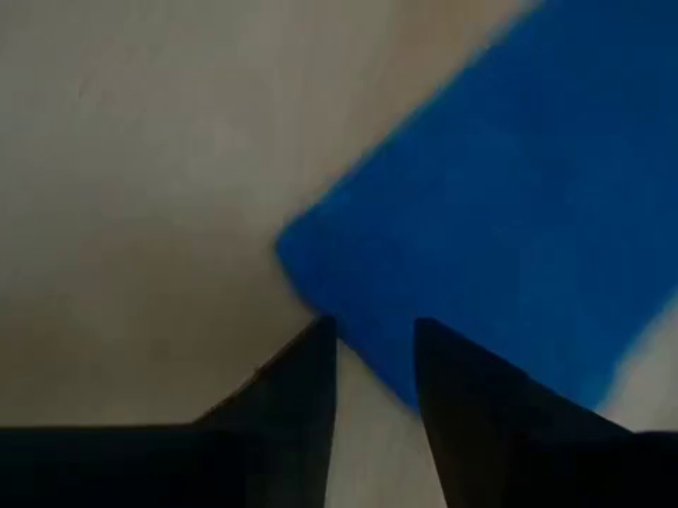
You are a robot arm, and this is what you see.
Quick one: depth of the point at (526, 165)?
0.126 m
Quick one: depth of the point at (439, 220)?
0.119 m
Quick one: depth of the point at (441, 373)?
0.083 m
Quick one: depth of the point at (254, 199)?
0.106 m
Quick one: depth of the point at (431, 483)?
0.121 m
